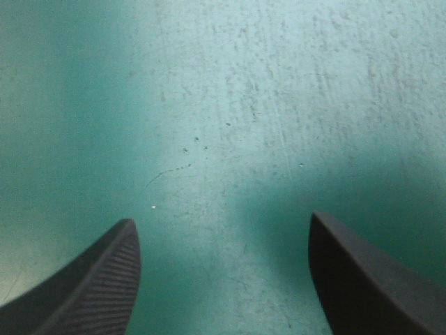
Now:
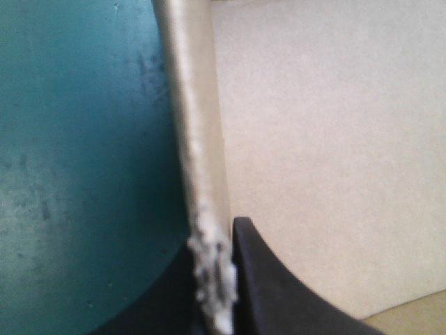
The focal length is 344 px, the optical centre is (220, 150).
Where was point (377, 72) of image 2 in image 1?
[339, 37]
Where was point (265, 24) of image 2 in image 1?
[277, 11]
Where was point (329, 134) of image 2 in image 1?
[317, 67]
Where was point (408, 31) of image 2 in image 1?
[353, 19]
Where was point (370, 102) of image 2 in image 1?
[338, 52]
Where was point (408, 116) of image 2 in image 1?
[360, 60]
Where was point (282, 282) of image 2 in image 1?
on the gripper
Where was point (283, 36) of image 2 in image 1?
[287, 18]
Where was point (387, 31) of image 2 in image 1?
[341, 18]
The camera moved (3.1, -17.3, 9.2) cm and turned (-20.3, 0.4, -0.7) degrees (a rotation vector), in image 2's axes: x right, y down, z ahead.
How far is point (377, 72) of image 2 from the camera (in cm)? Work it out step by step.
Same point in image 1: (339, 37)
Lens distortion: small
Without the rotation = (339, 37) rotated by (20.3, -0.4, 0.7) degrees = (364, -121)
Disparity in y = -121 - 72 = -193 px
Pixels from centre = -121 - 150 = -271 px
Depth = (focal length * move down - pixels from centre * move ahead) / disparity = (344 * (-17.3) - (-271) * 9.2) / (-193) = (-5951.2 - (-2493.2)) / (-193) = -3458 / (-193) = 17.9 cm
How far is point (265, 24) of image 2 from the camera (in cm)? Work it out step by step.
Same point in image 1: (277, 11)
Lens distortion: small
Without the rotation = (277, 11) rotated by (20.3, -0.4, 0.7) degrees = (292, -162)
Disparity in y = -162 - 24 = -186 px
Pixels from centre = -162 - 150 = -312 px
Depth = (focal length * move down - pixels from centre * move ahead) / disparity = (344 * (-17.3) - (-312) * 9.2) / (-186) = (-5951.2 - (-2870.4)) / (-186) = -3080.8 / (-186) = 16.6 cm
